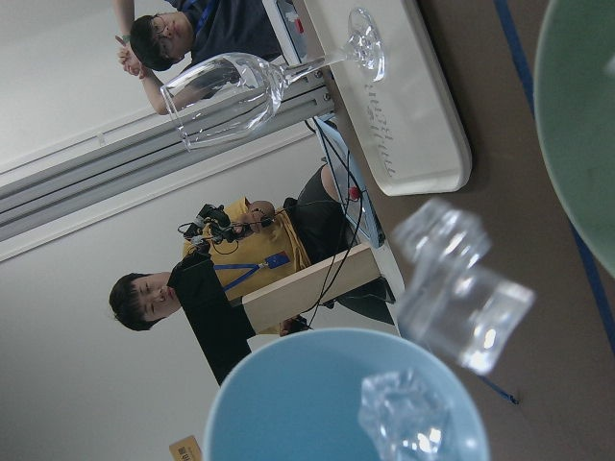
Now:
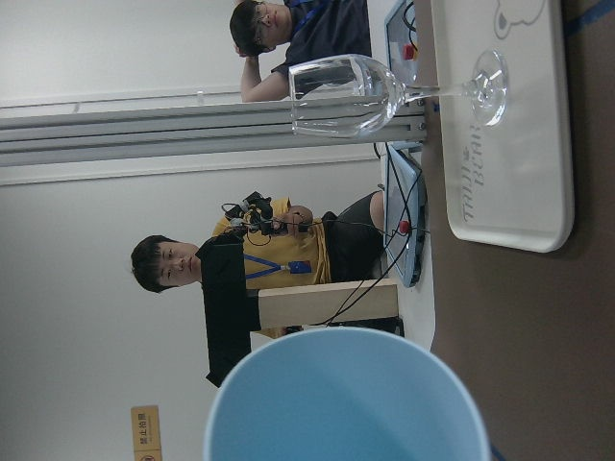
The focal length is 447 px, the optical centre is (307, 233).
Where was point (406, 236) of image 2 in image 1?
[359, 201]
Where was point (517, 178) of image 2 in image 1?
[415, 124]
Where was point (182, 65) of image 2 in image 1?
[99, 101]
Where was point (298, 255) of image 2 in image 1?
[272, 249]
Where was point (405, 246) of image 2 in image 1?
[362, 210]
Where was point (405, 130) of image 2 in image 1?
[312, 105]
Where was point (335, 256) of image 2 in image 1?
[307, 238]
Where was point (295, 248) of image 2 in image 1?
[266, 243]
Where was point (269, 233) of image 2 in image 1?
[234, 239]
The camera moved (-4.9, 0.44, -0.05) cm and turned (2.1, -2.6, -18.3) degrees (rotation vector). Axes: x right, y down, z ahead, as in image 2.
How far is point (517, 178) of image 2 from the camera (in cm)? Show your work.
In image 1: (415, 124)
Lens distortion: small
Corrected for the turn = (415, 124) rotated by (-2.1, 2.6, 18.3) degrees = (462, 182)
Disparity in x = 462 - 517 = -55 px
Pixels from centre = 462 - 307 = 155 px
Depth = (focal length · move right - pixels from centre · move ahead) / disparity = (447 · (-4.9) - 155 · (-0.05)) / (-55) = (-2190.3 - (-7.75)) / (-55) = -2182.55 / (-55) = 39.7 cm
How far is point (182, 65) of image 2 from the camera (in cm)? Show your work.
In image 1: (99, 101)
Lens distortion: small
Corrected for the turn = (99, 101) rotated by (-2.1, 2.6, 18.3) degrees = (173, 67)
Disparity in x = 173 - 182 = -9 px, too small to triangulate
Depth ≈ 246.8 cm
